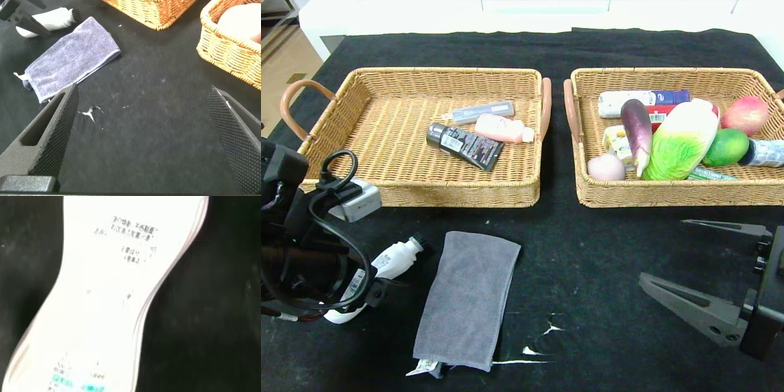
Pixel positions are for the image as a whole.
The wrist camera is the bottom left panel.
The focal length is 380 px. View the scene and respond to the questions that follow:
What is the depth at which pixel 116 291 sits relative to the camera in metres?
0.117

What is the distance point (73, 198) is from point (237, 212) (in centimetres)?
6.5

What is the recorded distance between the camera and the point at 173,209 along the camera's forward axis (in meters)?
0.111

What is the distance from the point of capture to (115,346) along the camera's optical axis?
0.410 ft

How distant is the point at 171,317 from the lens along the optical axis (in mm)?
156

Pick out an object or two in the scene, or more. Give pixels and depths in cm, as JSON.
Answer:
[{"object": "tube", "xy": [117, 266], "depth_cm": 11.4}]

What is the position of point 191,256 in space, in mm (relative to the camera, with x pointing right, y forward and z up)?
(23, 147, 14)

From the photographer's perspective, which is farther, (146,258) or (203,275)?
(203,275)

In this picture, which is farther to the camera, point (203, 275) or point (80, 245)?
point (203, 275)

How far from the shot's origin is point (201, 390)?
170 millimetres

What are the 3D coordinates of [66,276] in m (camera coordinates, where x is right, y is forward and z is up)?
(-0.020, 0.116, 0.005)

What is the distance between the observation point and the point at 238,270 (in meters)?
0.151

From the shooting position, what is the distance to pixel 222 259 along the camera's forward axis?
14.9 centimetres

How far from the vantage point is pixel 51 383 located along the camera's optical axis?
0.125 metres

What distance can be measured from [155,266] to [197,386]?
0.074 metres

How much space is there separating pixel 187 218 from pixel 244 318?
0.202 feet

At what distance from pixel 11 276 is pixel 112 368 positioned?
0.054 m

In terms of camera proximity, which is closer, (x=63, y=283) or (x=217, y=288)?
(x=63, y=283)
